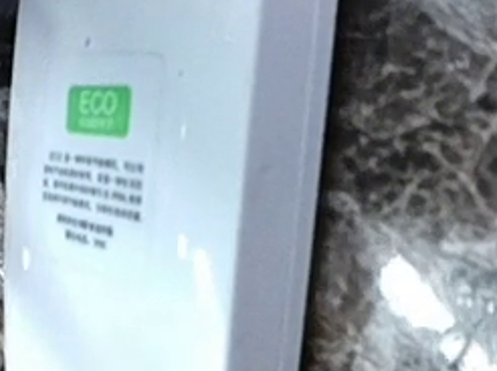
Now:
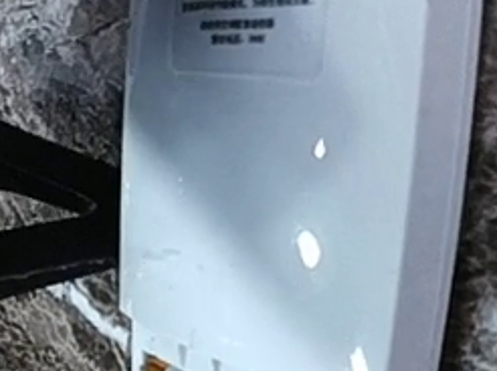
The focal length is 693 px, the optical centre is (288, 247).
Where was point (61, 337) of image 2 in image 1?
out of view
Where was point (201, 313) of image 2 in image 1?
out of view
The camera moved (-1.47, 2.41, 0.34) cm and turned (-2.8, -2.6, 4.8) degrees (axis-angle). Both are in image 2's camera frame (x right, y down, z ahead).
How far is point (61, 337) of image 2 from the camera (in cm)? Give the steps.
Same point in image 1: out of view, so can't triangulate
Depth by eye ≈ 16.9 cm
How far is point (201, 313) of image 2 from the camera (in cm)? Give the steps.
Same point in image 1: out of view, so can't triangulate
Depth by eye ≈ 10.4 cm
